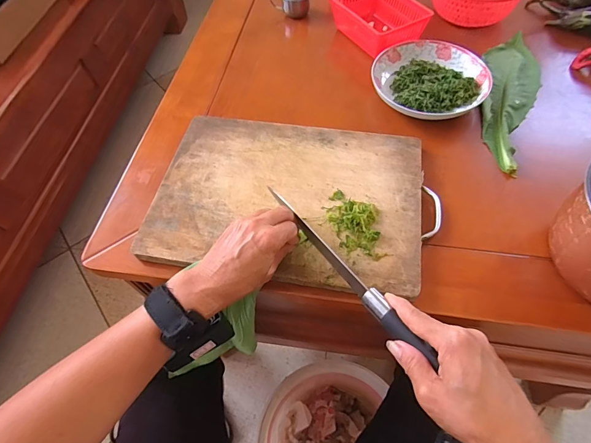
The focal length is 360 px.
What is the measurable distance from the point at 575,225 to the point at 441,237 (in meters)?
0.132

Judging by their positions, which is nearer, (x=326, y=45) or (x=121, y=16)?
(x=326, y=45)

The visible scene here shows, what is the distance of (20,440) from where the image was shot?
24.8 centimetres

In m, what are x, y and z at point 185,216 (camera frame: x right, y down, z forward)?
(-0.137, -0.007, 0.451)

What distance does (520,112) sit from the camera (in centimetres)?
54.1

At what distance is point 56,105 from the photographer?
96.1cm

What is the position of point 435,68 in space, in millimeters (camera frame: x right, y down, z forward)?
(226, -246, 572)

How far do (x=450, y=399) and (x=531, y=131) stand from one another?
447 mm

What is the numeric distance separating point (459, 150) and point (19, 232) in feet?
3.128

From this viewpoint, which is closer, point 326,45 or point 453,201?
point 453,201

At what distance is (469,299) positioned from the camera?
394 millimetres

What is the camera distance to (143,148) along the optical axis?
54.2 cm

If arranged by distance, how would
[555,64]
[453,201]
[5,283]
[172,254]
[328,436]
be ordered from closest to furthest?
[172,254], [453,201], [555,64], [328,436], [5,283]

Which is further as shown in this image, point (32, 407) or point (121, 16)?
point (121, 16)

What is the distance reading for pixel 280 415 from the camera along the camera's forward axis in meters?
0.711

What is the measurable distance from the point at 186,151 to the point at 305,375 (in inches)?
17.47

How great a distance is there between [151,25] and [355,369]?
4.692ft

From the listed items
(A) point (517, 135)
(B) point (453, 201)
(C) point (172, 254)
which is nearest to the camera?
(C) point (172, 254)

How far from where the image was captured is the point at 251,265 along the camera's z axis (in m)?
0.337

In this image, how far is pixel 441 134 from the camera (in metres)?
0.527

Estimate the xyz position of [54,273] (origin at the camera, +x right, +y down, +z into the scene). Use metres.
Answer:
(-0.656, 0.141, 0.987)

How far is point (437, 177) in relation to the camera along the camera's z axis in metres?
0.488

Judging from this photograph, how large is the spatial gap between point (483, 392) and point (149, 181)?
1.513 ft
